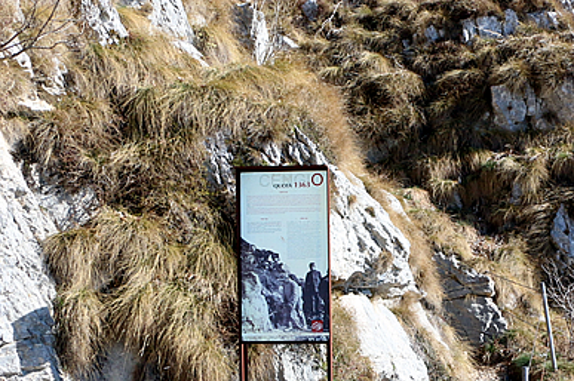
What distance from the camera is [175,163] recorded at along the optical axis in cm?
827

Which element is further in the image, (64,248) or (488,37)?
(488,37)

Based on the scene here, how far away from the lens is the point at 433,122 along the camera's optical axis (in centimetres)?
1431

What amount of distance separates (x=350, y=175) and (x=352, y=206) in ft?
2.45

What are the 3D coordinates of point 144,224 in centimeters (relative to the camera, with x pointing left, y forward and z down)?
(135, 768, 34)

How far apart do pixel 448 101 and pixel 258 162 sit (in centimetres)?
695

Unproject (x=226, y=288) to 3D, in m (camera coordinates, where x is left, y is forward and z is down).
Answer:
(0.57, 7.53, 0.94)

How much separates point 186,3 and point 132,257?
223 inches

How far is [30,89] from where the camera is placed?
811 cm

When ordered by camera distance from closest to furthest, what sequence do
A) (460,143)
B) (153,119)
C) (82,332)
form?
(82,332) < (153,119) < (460,143)

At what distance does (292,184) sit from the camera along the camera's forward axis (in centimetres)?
697

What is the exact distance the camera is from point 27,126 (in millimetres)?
7943

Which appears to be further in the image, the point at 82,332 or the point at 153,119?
the point at 153,119

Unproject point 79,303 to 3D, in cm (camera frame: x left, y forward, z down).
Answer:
(180, 703, 100)

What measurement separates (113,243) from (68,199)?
2.39 ft

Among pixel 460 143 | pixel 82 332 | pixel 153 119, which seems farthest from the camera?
pixel 460 143

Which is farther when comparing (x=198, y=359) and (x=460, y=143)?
(x=460, y=143)

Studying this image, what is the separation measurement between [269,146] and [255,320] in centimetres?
230

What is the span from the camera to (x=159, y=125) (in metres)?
8.49

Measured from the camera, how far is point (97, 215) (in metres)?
7.72

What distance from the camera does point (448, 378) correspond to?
9023 mm

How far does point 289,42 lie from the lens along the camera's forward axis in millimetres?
15231

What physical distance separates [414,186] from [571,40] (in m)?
4.37
